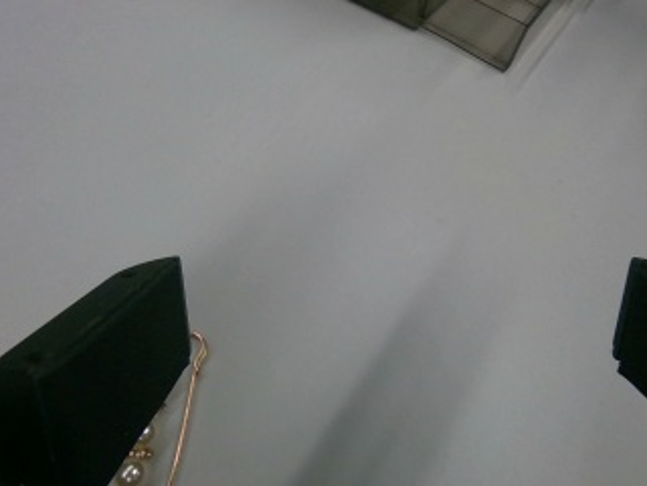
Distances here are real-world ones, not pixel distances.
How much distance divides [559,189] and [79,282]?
0.770 feet

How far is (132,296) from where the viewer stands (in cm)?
7.5

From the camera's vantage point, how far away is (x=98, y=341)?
0.220ft

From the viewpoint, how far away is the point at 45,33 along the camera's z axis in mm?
276

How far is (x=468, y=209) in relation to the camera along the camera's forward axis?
215mm

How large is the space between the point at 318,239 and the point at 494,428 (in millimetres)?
109

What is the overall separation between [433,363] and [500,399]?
30mm

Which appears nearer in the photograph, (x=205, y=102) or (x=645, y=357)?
(x=645, y=357)

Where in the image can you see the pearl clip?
[134,472]

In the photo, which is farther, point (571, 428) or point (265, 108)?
point (265, 108)

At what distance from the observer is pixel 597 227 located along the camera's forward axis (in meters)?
0.209

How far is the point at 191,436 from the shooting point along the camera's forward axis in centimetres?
16.6

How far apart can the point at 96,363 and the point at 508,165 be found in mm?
218

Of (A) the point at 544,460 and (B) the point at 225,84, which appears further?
(B) the point at 225,84

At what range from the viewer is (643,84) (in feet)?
0.858

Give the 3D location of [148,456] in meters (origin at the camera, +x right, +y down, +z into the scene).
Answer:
(-0.063, 0.077, 0.163)

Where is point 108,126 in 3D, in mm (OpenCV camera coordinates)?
(-113, -62, 240)

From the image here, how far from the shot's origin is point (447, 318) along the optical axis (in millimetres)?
187
